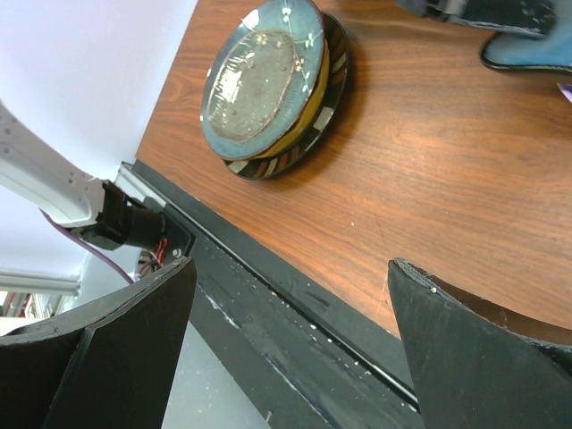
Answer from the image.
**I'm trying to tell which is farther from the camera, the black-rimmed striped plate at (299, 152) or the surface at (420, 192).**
black-rimmed striped plate at (299, 152)

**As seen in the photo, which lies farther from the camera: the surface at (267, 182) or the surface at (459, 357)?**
surface at (267, 182)

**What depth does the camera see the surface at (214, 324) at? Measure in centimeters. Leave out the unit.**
44.8

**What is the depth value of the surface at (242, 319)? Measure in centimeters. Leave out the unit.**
41.9

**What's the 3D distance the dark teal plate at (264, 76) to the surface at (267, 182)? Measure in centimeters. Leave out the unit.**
13.2

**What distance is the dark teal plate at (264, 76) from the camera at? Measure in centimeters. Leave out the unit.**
43.6

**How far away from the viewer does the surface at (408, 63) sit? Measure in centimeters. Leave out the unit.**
34.9

